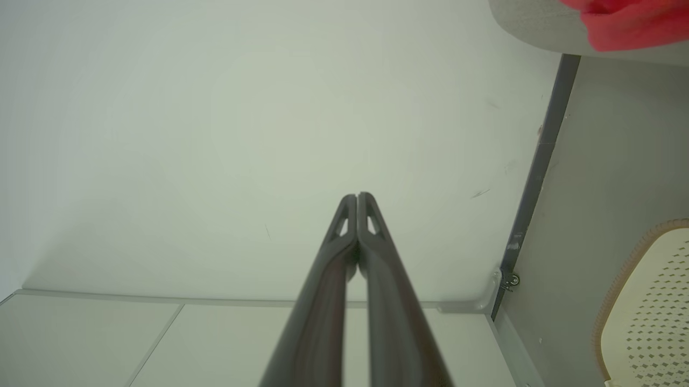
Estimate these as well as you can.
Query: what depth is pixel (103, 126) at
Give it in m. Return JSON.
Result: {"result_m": 0.716}
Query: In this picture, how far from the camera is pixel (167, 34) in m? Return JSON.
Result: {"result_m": 0.597}
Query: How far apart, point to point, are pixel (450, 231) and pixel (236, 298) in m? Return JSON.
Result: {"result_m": 0.858}
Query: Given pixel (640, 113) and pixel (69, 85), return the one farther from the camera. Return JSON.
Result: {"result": "pixel (69, 85)"}
